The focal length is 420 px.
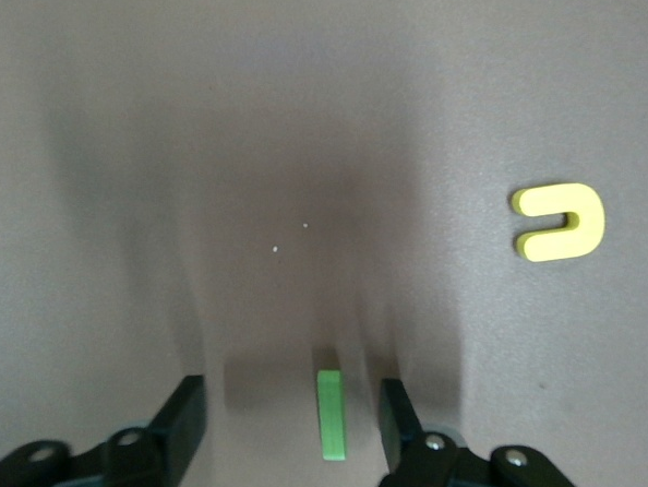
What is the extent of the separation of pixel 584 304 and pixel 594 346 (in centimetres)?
1.5

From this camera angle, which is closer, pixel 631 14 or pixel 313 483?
pixel 631 14

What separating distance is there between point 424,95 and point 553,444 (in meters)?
0.127

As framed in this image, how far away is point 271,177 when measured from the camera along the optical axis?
0.145 metres

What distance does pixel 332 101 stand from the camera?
0.140 metres

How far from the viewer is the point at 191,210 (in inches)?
5.92

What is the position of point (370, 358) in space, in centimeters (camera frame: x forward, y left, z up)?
(14.9, -1.6, -4.1)

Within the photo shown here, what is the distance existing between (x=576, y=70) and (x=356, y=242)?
0.287 feet

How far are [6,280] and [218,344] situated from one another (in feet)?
0.289

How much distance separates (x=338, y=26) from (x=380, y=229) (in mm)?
68

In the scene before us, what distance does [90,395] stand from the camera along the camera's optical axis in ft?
0.537

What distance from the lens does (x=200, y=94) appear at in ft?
0.475

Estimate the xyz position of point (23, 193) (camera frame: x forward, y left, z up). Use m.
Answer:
(0.157, 0.113, 0.019)

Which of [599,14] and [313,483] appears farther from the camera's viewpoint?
[313,483]

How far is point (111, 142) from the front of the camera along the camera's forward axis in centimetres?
15.1

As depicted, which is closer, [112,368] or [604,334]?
[604,334]

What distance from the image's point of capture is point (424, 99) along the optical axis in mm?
136

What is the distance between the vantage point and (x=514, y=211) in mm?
137

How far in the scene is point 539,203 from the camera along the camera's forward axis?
130 millimetres

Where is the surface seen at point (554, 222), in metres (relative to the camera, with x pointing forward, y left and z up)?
(0.136, -0.075, 0.007)

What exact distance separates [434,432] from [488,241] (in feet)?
0.206
